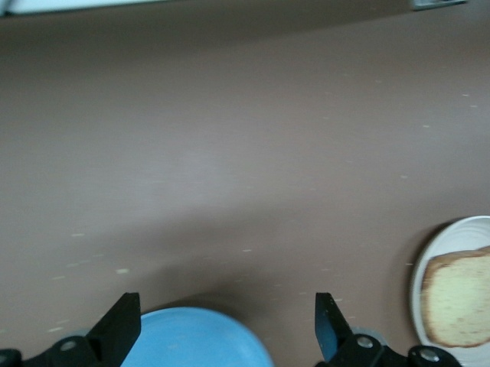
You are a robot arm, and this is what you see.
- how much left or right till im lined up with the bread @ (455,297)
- right 26.8 centimeters
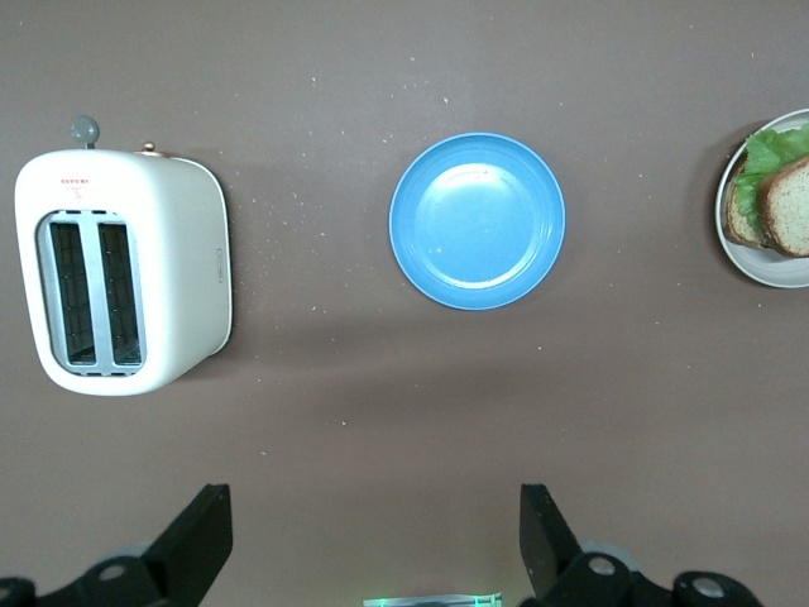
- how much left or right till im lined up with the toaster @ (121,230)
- left 25.7 centimeters
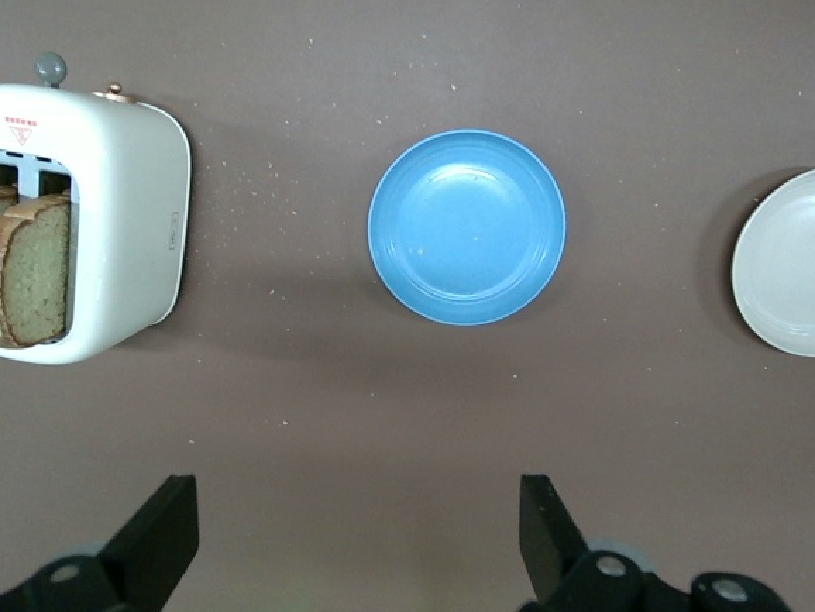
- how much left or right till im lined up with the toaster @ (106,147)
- left 21.2 centimeters
